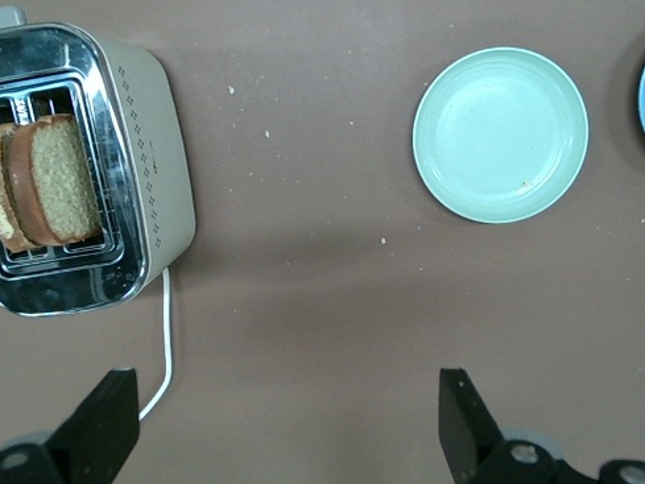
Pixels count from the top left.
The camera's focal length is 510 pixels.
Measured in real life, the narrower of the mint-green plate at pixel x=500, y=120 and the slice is the slice.
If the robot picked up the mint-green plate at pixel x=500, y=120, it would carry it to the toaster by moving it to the left in the frame.
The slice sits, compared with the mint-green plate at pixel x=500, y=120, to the left in the photo.
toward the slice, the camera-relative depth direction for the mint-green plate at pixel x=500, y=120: closer
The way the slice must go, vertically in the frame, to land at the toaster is up.
